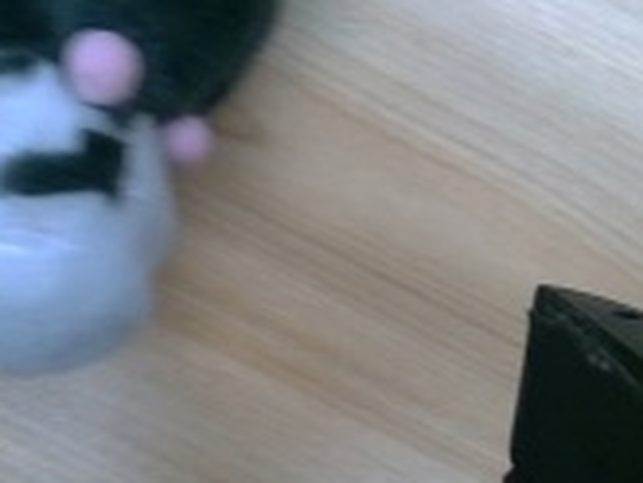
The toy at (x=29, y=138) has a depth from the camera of 4.7in.
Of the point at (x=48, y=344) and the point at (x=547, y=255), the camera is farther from the point at (x=547, y=255).
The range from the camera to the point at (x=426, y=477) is 6.9in.
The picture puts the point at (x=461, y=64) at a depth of 6.8in.
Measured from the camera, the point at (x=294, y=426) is 6.8in away.
